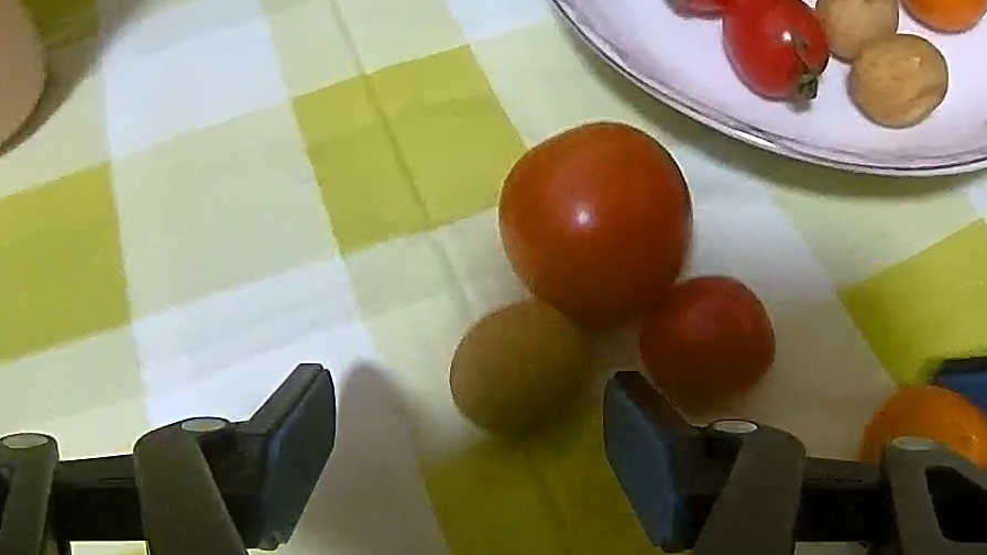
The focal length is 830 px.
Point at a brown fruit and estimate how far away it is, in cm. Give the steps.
Pixel: (518, 367)
Edge pixels: (478, 428), (557, 311)
Size in pixels = sqrt((557 - 478)**2 + (428 - 311)**2) = 141 px
Actual size ~ 2.9 cm
Depth = focal length * actual size / size in pixels = 830 * 2.9 / 141 = 17.1 cm
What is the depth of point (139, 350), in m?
0.19
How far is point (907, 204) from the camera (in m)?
0.21
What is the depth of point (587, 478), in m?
0.17
